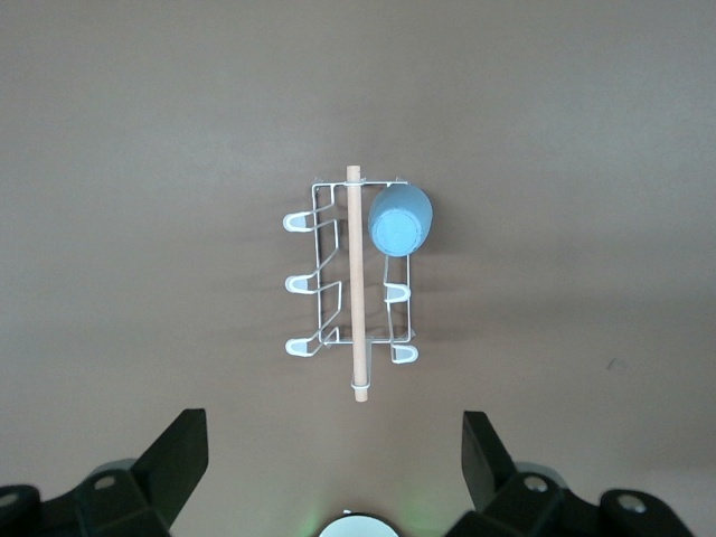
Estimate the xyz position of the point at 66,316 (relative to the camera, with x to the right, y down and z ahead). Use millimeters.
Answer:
(-452, 65, 658)

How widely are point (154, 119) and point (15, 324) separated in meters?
0.39

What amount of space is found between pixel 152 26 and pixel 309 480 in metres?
0.70

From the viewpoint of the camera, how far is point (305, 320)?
64.4 cm

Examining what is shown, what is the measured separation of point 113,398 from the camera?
68.1 cm

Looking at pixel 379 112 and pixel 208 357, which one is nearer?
pixel 379 112

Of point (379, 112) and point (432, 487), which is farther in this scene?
point (432, 487)

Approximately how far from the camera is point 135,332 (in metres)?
0.66

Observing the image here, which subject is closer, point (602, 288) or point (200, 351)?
point (602, 288)

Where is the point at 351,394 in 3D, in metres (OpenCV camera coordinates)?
(-0.015, 0.185, 0.662)

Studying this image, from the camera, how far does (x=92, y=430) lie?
693mm

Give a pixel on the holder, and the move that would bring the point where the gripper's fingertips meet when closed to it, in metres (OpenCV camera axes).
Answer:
(355, 281), offset (0.004, -0.054, 0.284)

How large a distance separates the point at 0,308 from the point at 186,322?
11.43 inches

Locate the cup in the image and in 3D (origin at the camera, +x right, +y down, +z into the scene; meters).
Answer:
(399,218), at (0.040, -0.056, 0.449)

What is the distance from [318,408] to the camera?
0.67 metres

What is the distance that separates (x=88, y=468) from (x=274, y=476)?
0.31 metres

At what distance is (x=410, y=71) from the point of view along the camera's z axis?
57.2 centimetres

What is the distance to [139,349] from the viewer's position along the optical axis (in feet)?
2.18

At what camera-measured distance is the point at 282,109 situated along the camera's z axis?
589 millimetres
